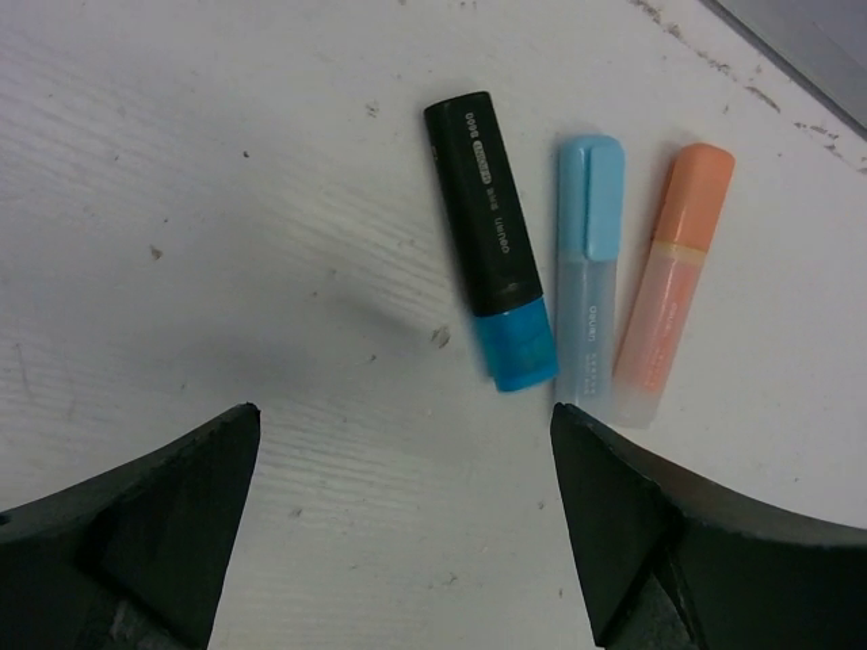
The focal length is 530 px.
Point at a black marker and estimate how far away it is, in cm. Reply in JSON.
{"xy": [482, 206], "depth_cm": 17.6}
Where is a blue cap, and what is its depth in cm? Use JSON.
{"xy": [516, 337], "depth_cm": 18.8}
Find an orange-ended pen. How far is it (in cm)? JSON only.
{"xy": [699, 176], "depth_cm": 20.2}
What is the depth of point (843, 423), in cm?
29.2
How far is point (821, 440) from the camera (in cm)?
28.8
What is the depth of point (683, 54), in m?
0.21
